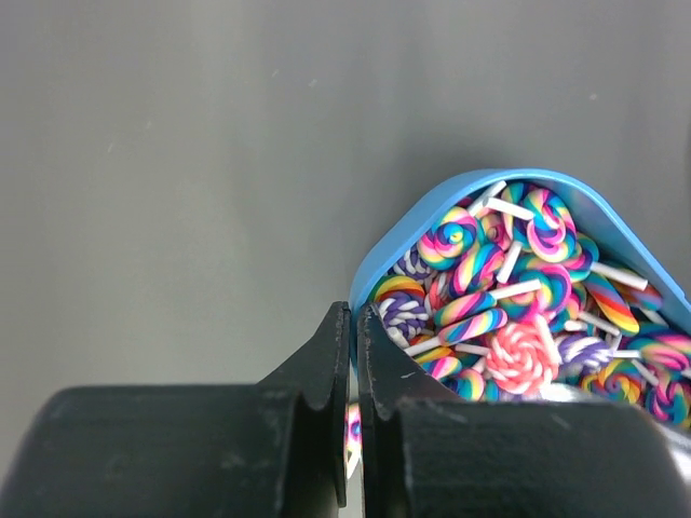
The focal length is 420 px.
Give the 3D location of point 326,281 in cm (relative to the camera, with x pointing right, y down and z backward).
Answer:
(-1.0, 0.9, -17.9)

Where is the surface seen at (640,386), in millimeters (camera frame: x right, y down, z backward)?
(122, 54, -176)

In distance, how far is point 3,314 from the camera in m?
0.18

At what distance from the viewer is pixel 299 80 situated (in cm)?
16.0

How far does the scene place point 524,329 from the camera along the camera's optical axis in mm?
158

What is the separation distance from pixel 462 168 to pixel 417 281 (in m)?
0.05

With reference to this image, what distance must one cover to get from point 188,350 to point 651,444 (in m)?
0.18

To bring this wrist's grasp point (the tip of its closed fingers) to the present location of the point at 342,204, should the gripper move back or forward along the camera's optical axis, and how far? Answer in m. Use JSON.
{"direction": "forward", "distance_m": 0.022}

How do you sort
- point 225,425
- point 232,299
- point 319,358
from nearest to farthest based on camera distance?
point 225,425 → point 319,358 → point 232,299

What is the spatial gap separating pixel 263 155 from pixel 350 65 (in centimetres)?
4.8

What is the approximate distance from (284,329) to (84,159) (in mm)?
105

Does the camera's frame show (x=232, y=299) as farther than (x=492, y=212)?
Yes

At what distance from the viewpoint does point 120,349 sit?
18.2 centimetres

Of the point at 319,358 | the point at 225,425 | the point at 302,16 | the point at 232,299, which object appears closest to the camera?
the point at 225,425

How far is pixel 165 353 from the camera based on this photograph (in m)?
0.18

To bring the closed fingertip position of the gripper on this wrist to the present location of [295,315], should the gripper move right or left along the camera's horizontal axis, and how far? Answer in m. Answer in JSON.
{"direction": "left", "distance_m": 0.025}

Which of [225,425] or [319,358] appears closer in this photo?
[225,425]

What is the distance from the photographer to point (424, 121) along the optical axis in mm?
165

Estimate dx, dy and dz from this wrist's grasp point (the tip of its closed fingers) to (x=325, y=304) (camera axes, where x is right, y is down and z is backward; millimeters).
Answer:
(-12, 0, -32)

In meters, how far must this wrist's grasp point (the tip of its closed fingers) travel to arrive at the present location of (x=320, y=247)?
0.04

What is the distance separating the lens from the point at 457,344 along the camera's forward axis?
0.16 meters

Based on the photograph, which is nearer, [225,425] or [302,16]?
[225,425]

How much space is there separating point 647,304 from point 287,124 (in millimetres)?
159

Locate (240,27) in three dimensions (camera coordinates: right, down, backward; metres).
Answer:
(-0.041, -0.086, -0.155)

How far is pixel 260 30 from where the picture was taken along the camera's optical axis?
15.6cm

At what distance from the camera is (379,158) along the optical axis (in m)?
0.17

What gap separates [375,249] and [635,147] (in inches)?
4.53
